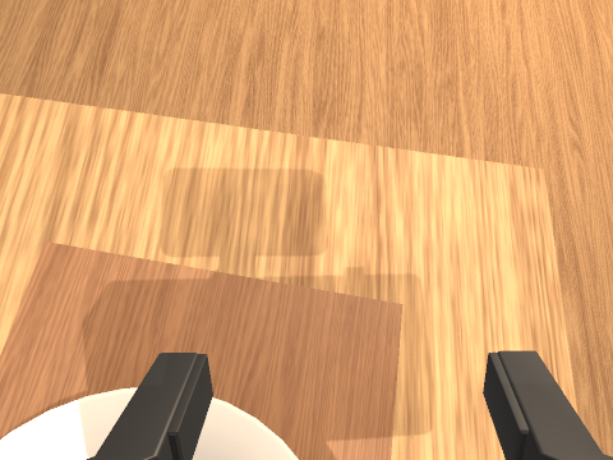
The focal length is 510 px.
Input: Estimate how far from the lens the surface at 316,364 is. Measure in inches. No need to be exact. Say it as you would aloud.
Output: Thirteen inches.
Input: What's the as-the-crow-flies distance from the surface at 151,212 to the surface at 594,210? Measure in inches. No need to be exact. Say it as you would aloud.
Output: Forty-four inches.
Input: Depth check: which is nearer the camera, the surface at 166,111 or the surface at 443,26?
Output: The surface at 166,111.
Input: Could you work out the distance between the surface at 316,364 and the surface at 175,50? Measure in inches. No need to be exact. Say it as you would aloud.
Output: Forty-one inches.
Input: Which has more distance from the camera: the surface at 151,212 or the surface at 175,50?
Output: The surface at 175,50.
Input: does the camera sit more than 8 inches from the surface at 273,291
Output: Yep.
